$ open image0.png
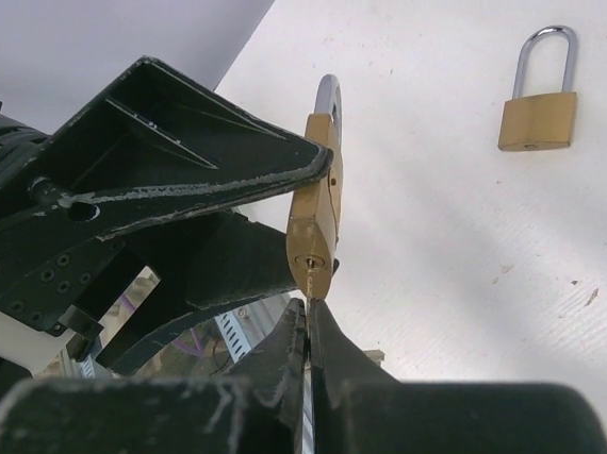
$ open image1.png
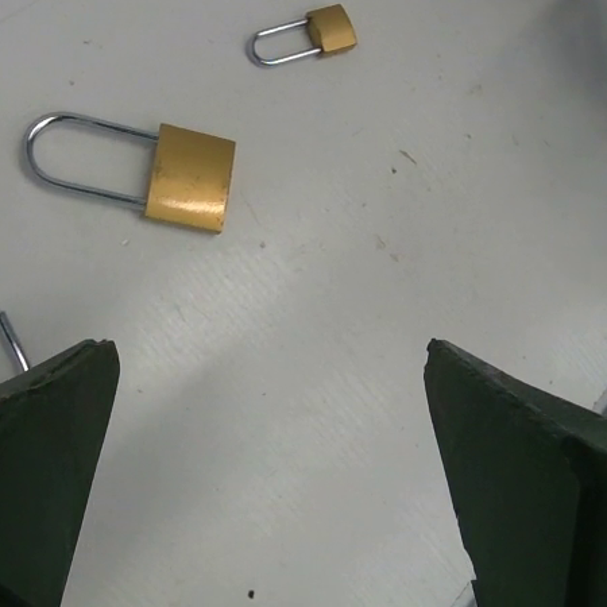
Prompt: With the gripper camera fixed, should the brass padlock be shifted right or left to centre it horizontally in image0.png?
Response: left

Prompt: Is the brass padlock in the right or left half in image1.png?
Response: left

